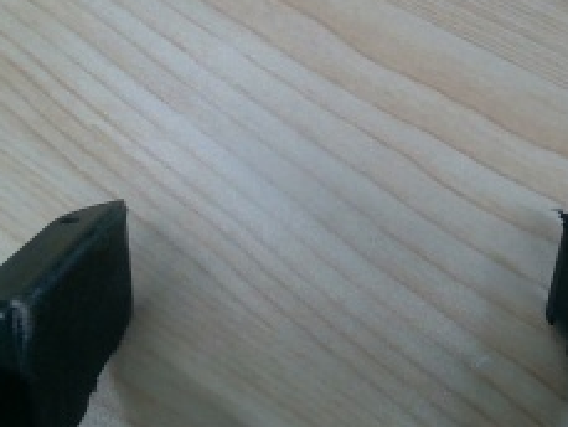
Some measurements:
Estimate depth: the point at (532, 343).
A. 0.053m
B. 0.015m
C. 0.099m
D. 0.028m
C.
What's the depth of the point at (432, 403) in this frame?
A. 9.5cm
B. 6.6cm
A.
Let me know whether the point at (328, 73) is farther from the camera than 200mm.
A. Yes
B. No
B.
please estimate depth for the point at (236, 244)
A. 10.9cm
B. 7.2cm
A.
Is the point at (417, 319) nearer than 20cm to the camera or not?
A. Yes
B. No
A.
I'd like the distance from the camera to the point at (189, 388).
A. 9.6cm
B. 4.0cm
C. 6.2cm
A.
